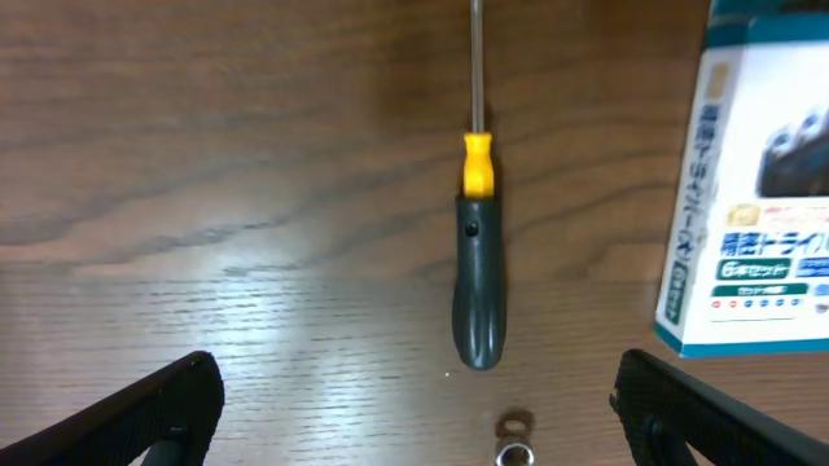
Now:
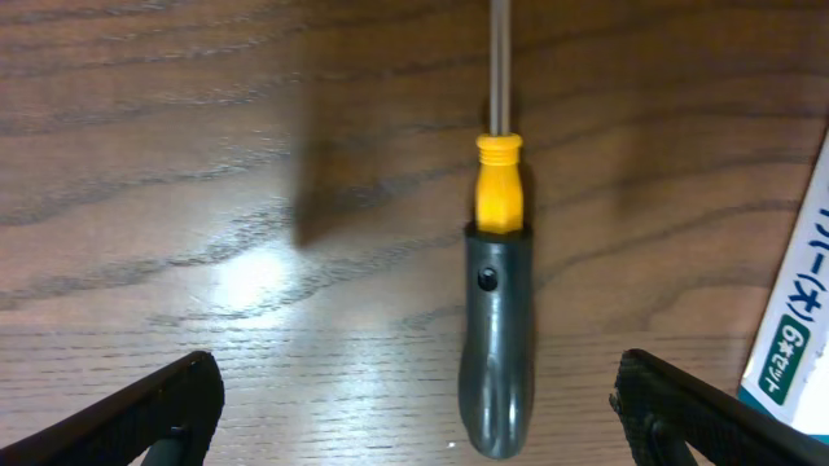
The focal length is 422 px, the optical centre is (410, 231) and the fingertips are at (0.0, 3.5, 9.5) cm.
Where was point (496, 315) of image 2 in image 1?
[478, 253]
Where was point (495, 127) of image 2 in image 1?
[475, 127]
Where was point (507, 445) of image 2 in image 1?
[487, 357]
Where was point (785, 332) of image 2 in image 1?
[676, 272]
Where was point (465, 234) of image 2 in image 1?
[456, 199]
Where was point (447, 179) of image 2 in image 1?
[443, 164]
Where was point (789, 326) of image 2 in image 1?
[677, 268]
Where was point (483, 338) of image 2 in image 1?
[469, 270]
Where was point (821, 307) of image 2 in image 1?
[692, 249]
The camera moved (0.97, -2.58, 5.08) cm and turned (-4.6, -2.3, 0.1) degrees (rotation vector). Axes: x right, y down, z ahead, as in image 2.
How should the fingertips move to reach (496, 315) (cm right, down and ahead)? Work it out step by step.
In image 1: (478, 253)
Lens distortion: small
Corrected for the turn = (478, 253) rotated by (4.6, 2.3, -0.1) degrees = (495, 219)
Parallax in y = 219 - 315 = -96 px
Pixels from centre = 219 - 231 = -12 px
Depth = (focal length * move down - pixels from centre * move ahead) / parallax = (422 * (-2.58) - (-12) * 5.08) / (-96) = (-1088.76 - (-60.96)) / (-96) = -1027.8 / (-96) = 10.7 cm
Right of the camera = (x - centre x) * depth / focal length = (496 - 410) * 10.7 / 422 = 2.2 cm
Down from the camera = (y - centre y) * depth / focal length = (315 - 231) * 10.7 / 422 = 2.1 cm
From the fingertips = (right, down, depth) - fingertips = (2.2, 2.1, 10.7) - (0.0, 3.5, 9.5) = (2.2, -1.4, 1.2) cm
Would closing now pinch that exact spot? no
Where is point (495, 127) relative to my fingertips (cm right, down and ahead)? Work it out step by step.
In image 1: (475, 127)
Lens distortion: small
Corrected for the turn = (475, 127) rotated by (4.6, 2.3, -0.1) degrees = (494, 89)
Parallax in y = 89 - 127 = -38 px
Pixels from centre = 89 - 231 = -142 px
Depth = (focal length * move down - pixels from centre * move ahead) / parallax = (422 * (-2.58) - (-142) * 5.08) / (-38) = (-1088.76 - (-721.36)) / (-38) = -367.4 / (-38) = 9.7 cm
Right of the camera = (x - centre x) * depth / focal length = (495 - 410) * 9.7 / 422 = 2.0 cm
Down from the camera = (y - centre y) * depth / focal length = (127 - 231) * 9.7 / 422 = -2.4 cm
From the fingertips = (right, down, depth) - fingertips = (2.0, -2.4, 9.7) - (0.0, 3.5, 9.5) = (2.0, -5.9, 0.2) cm
Would closing now pinch that exact spot? no
